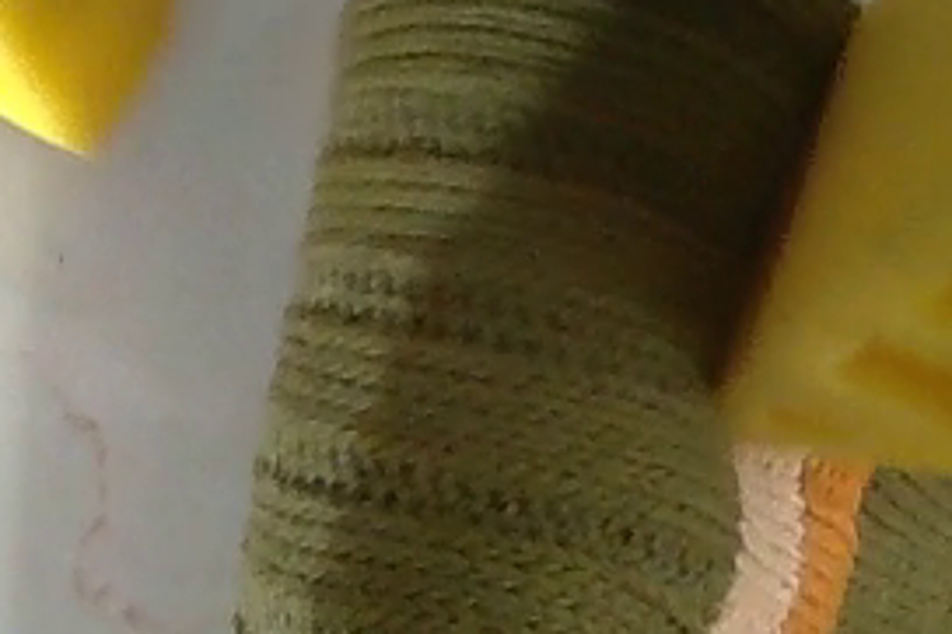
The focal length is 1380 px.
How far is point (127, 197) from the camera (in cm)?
11.6
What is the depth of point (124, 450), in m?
0.112
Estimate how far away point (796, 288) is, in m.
0.081
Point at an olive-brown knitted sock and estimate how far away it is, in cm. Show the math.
Location: (589, 54)
Edge pixels: (265, 447), (733, 551)
Span in the image = sqrt((733 - 265)**2 + (551 - 447)**2) = 479 px
Actual span ~ 3.2 cm
Distance from the camera = focal length * actual span / span in the image = 1380 * 3.2 / 479 = 9.2 cm
